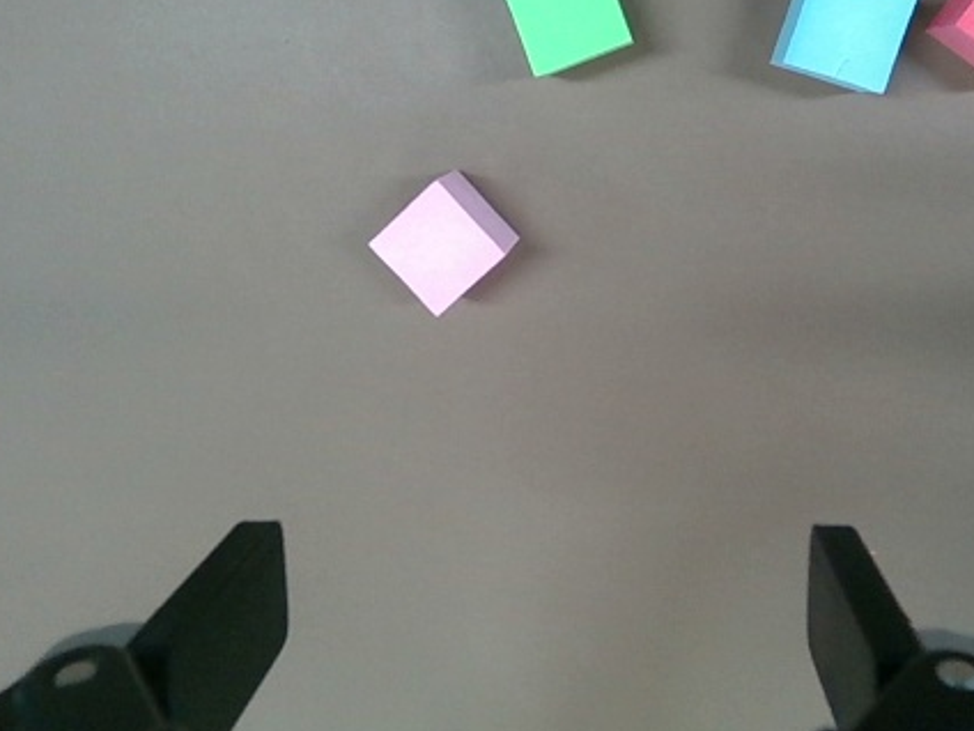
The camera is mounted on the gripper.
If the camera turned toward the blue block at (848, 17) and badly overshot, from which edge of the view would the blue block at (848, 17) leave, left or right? Left.
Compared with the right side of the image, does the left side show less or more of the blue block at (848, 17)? Less.
